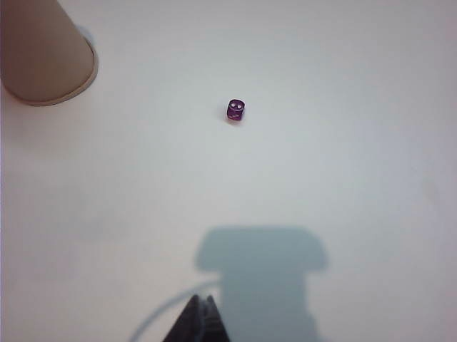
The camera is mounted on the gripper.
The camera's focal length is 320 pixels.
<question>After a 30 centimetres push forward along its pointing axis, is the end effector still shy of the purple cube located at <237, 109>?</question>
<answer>No</answer>
